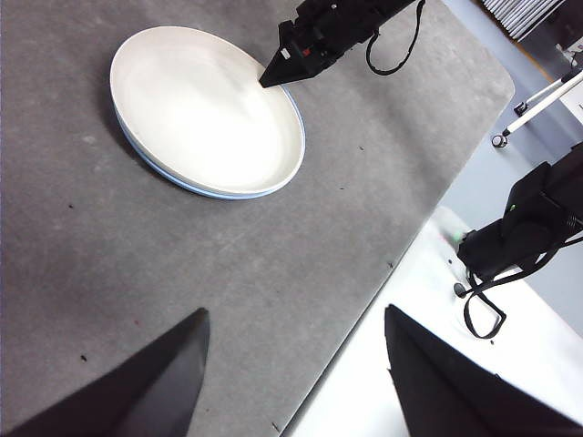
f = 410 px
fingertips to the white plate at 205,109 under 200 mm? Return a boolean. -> false
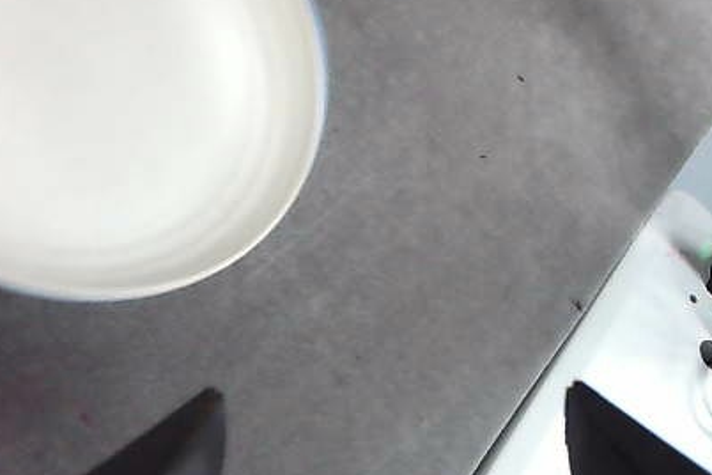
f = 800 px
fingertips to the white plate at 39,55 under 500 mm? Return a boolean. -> true
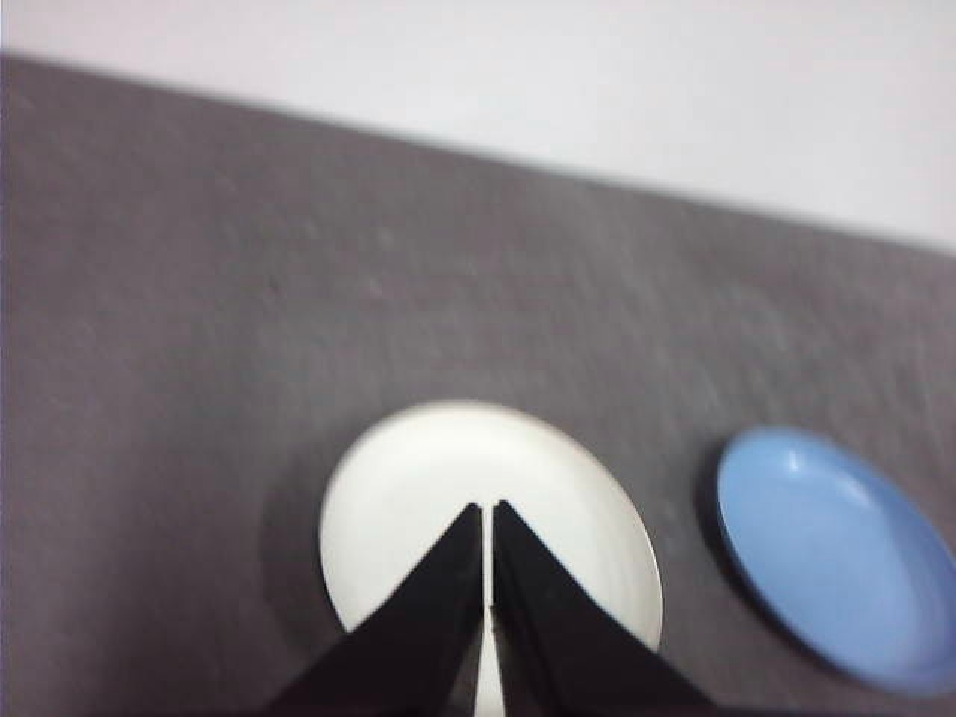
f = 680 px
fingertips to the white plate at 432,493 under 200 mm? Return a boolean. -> false
